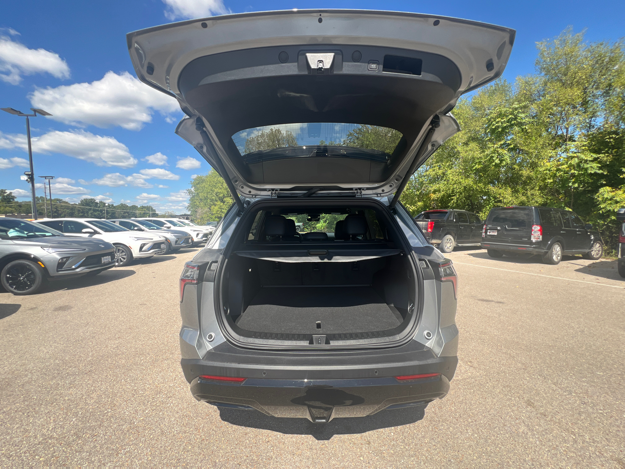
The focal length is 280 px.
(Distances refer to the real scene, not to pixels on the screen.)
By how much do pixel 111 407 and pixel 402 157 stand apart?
10.3 feet

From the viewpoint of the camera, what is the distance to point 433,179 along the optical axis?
1762 cm

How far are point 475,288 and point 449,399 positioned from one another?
430 cm

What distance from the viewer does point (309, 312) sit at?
2.56 m

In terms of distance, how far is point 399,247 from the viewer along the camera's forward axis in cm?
246

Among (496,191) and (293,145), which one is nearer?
(293,145)

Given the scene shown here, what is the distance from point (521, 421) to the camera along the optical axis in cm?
207

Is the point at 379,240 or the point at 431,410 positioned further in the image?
the point at 379,240

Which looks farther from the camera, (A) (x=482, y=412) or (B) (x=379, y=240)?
(B) (x=379, y=240)

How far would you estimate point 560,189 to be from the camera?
41.4ft

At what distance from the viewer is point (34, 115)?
13.1 metres

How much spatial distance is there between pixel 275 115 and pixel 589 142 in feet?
51.9

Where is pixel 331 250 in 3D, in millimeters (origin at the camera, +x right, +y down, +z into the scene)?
(159, 136, 2416)

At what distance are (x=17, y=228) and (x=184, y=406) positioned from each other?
6759 mm

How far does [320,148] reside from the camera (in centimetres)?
246

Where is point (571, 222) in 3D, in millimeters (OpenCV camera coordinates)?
(8759, -389, 9531)

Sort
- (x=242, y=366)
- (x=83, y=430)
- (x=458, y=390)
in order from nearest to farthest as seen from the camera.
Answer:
(x=242, y=366) → (x=83, y=430) → (x=458, y=390)

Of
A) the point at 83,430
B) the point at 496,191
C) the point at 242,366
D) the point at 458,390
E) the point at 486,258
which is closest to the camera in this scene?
the point at 242,366

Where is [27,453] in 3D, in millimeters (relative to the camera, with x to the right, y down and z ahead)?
(-1806, 1387, 1790)

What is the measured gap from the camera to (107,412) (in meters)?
2.17

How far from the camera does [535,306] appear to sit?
4816 millimetres

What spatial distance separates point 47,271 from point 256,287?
5319 millimetres

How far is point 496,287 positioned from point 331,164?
5.45 meters
